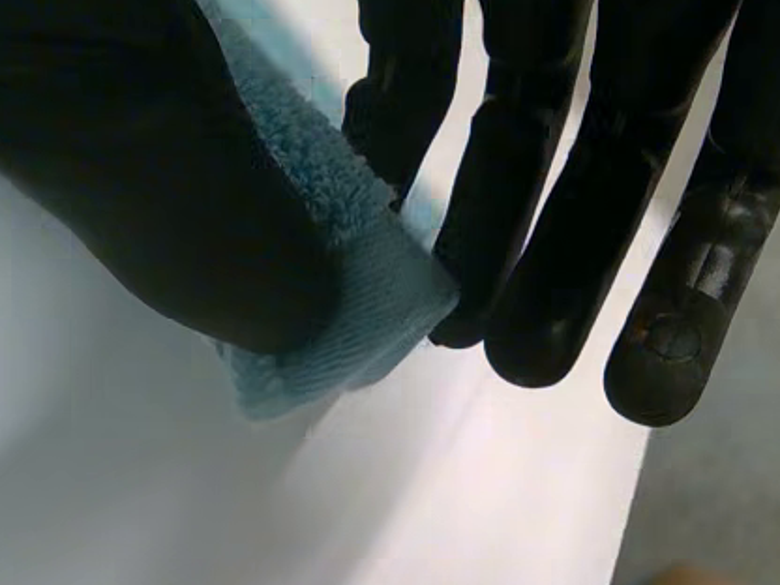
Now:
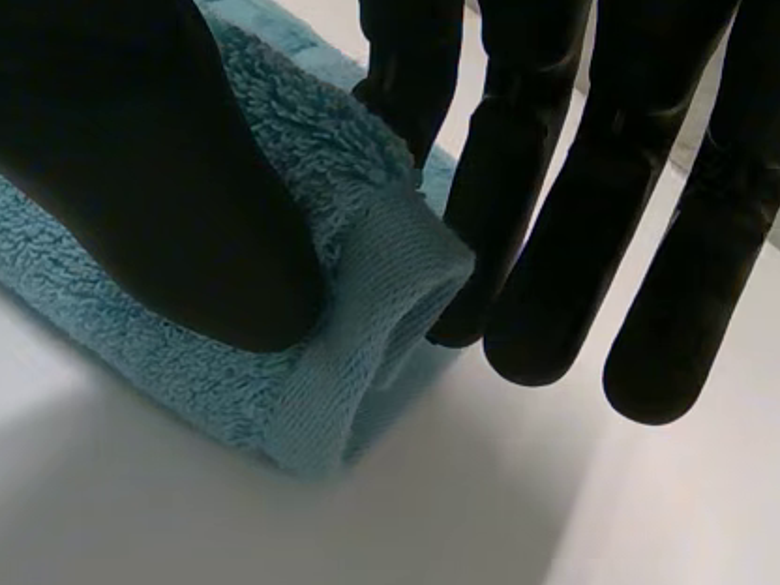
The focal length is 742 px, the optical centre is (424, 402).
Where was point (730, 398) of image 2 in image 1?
[547, 391]
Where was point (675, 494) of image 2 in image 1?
[474, 468]
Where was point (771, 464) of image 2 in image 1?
[557, 443]
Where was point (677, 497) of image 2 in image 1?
[474, 471]
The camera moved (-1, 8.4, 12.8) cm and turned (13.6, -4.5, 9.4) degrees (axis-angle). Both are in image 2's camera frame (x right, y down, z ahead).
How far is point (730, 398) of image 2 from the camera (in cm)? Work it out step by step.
Match in image 1: (547, 391)
Lens distortion: small
Without the rotation = (547, 391) rotated by (-13.6, 4.5, -9.4) degrees = (622, 544)
Parallax in y = 544 − 398 = 146 px
Pixels from centre = 544 − 402 = 142 px
Depth = (focal length × move down − pixels from centre × move ahead) ÷ parallax = (742 × 8.4 − 142 × 12.8) ÷ 146 = (6232.8 − 1817.6) ÷ 146 = 4415.2 ÷ 146 = 30.2 cm
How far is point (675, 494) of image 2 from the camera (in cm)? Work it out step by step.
Match in image 1: (474, 468)
Lens distortion: small
Without the rotation = (474, 468) rotated by (-13.6, 4.5, -9.4) degrees = (563, 639)
Parallax in y = 639 − 494 = 145 px
Pixels from centre = 639 − 402 = 237 px
Depth = (focal length × move down − pixels from centre × move ahead) ÷ parallax = (742 × 8.4 − 237 × 12.8) ÷ 145 = (6232.8 − 3033.6) ÷ 145 = 3199.2 ÷ 145 = 22.1 cm
